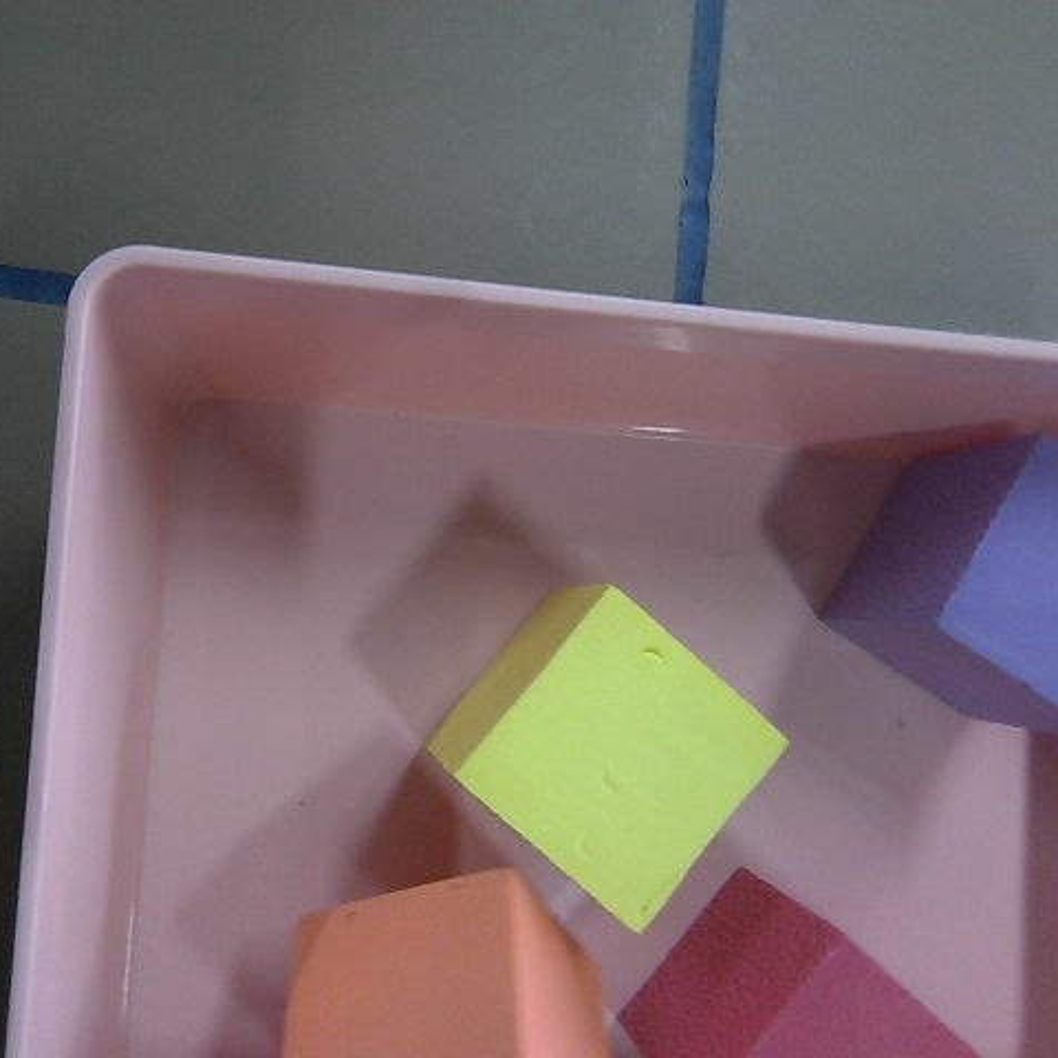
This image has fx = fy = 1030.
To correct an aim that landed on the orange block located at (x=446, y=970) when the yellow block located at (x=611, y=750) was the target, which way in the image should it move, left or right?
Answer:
Right.
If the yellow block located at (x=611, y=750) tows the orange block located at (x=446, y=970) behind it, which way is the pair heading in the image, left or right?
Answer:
Right.
